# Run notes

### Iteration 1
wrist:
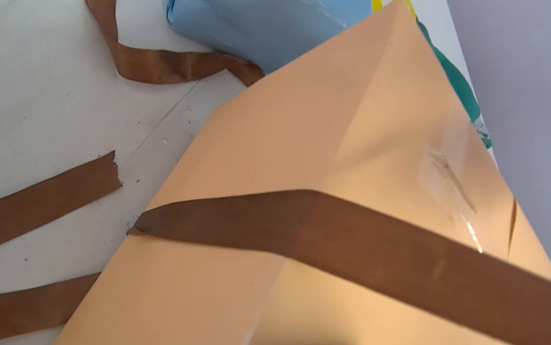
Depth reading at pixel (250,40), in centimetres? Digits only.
26.2
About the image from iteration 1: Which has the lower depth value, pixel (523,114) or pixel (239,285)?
pixel (239,285)

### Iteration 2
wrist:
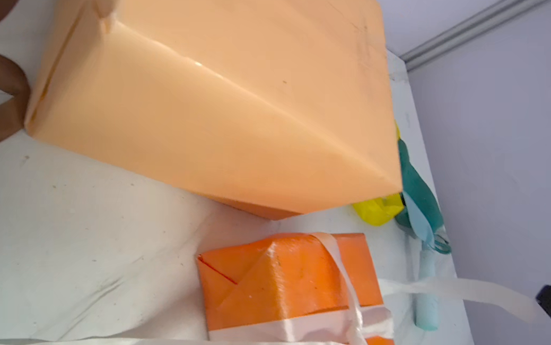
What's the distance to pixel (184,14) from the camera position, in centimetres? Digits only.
15.7
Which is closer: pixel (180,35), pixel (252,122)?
pixel (180,35)
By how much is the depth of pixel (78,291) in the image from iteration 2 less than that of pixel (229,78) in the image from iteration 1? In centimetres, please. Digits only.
8.2
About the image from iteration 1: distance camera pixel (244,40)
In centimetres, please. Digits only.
26.2

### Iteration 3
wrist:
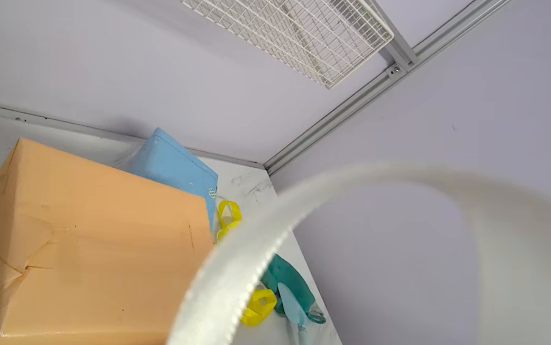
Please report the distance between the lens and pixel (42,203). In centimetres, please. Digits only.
27.1
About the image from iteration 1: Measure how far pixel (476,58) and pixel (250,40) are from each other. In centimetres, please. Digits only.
53.9
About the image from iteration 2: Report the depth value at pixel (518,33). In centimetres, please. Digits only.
77.2

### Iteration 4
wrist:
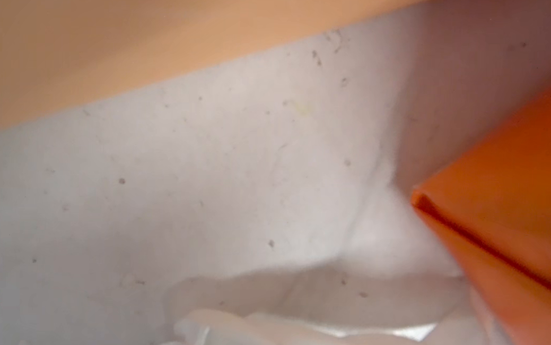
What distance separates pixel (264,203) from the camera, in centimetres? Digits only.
9.5
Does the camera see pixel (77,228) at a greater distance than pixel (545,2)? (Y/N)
N
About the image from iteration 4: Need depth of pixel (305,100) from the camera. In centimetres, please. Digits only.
9.6
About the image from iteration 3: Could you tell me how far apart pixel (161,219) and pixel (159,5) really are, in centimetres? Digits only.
26.5
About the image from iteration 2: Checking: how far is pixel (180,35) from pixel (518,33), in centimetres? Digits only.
79.5
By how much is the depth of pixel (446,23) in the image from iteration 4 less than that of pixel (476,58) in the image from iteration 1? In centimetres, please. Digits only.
57.5
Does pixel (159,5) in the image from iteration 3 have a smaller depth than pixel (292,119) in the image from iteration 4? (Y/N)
N
